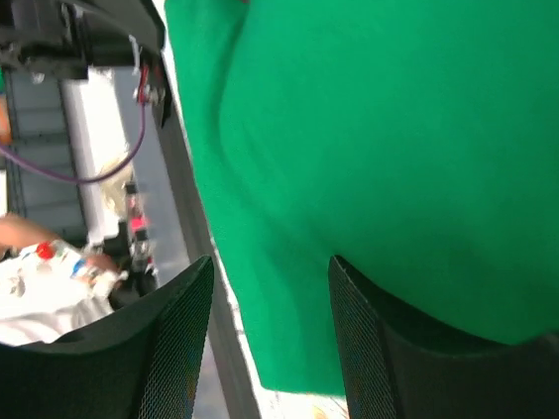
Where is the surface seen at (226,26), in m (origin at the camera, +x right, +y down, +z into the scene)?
(-0.025, -0.087, 0.184)

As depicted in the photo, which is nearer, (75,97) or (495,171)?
(495,171)

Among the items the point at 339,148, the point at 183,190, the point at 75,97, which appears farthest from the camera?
the point at 75,97

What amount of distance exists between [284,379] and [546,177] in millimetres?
137

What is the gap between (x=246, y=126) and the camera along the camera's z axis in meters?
0.181

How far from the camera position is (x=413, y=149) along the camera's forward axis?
11.4 cm

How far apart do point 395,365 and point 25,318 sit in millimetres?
1112

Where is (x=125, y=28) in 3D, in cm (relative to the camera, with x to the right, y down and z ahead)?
(-6.0, -7.0, 15.0)

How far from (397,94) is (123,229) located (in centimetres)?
105.8

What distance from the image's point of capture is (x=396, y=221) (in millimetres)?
124

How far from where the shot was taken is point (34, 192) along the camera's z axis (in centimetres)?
217.4

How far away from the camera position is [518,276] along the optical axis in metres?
0.092

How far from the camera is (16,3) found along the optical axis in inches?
13.75

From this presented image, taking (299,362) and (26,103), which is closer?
(299,362)

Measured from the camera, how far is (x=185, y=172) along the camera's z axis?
1.248 feet

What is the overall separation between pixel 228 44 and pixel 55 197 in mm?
2376

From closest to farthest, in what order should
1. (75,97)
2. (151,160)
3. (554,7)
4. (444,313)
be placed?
(554,7) < (444,313) < (151,160) < (75,97)

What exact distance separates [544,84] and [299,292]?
0.114 metres

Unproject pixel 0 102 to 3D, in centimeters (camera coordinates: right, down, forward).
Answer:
(-158.3, -60.8, 217.2)

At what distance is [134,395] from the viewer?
0.216ft

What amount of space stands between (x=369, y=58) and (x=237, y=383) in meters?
0.310

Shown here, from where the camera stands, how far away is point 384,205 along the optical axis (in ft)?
0.420

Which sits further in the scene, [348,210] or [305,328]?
[305,328]
